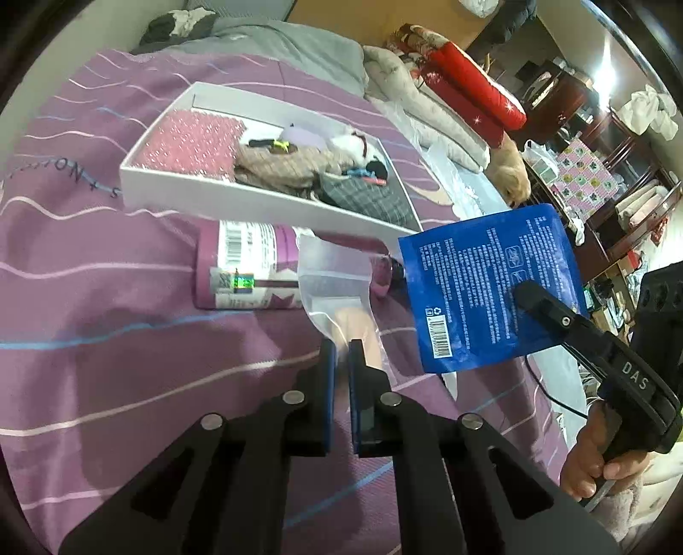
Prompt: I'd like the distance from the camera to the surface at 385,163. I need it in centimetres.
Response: 28.8

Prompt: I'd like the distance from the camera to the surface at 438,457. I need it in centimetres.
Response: 5.1

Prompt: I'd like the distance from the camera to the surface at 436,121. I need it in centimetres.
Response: 71.0

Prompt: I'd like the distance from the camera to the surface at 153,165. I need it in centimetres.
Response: 13.4

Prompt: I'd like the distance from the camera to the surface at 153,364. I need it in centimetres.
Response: 10.8

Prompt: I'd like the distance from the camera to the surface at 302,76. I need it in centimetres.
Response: 34.9

